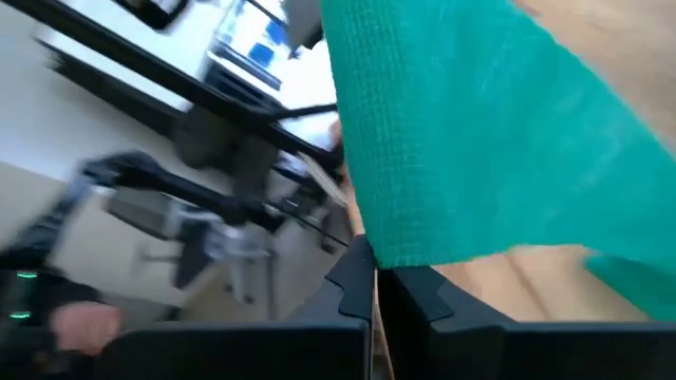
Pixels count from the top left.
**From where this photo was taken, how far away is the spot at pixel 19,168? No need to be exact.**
221 cm.

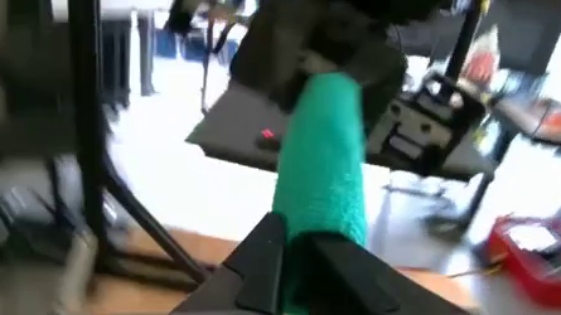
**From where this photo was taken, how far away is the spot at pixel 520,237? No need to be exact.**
234 cm.

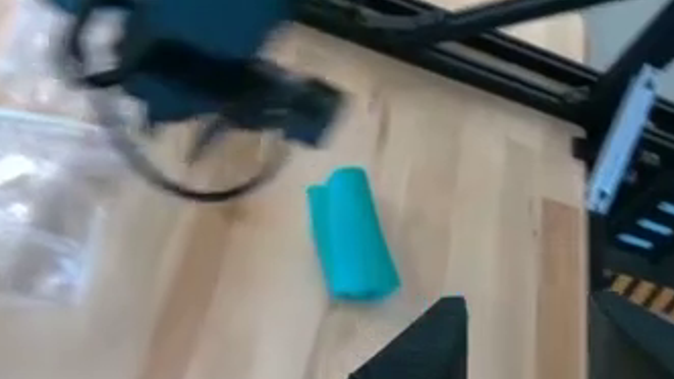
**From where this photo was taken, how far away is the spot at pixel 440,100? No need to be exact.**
65 cm.

